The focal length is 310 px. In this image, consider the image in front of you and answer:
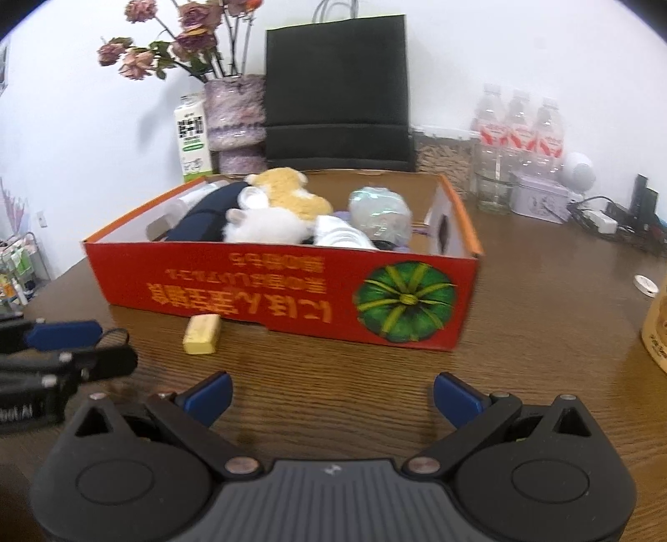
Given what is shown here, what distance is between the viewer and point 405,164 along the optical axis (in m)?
0.466

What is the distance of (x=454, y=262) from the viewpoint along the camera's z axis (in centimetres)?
15.6

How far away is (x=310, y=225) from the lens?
0.281m

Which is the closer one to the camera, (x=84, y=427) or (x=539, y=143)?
(x=84, y=427)

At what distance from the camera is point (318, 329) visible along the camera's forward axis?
205 millimetres

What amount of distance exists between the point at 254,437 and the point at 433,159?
1.578 ft

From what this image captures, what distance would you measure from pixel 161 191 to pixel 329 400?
0.837 m

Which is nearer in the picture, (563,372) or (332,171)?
(563,372)

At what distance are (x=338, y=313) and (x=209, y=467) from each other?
144mm

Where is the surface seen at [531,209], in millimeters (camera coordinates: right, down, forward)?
(330, -154, 427)

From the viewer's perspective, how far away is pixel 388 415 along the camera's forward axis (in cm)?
15.8

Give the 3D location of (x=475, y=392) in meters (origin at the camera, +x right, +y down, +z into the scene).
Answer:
(0.050, 0.033, 0.099)

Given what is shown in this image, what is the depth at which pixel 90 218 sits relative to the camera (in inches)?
34.10

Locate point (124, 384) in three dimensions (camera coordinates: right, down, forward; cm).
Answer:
(-14.7, 5.8, 17.5)

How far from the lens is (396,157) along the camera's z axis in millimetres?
463

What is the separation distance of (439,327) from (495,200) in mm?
366

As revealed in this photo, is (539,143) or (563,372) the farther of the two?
(539,143)

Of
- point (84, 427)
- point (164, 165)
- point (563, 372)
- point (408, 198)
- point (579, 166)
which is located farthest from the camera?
point (164, 165)

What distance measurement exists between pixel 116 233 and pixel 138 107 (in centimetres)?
66.6

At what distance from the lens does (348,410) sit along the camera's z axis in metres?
0.163

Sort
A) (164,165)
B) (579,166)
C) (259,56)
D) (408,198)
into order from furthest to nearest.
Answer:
(164,165)
(259,56)
(579,166)
(408,198)

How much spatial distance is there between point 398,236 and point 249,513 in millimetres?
280

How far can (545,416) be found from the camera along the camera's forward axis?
6.8cm
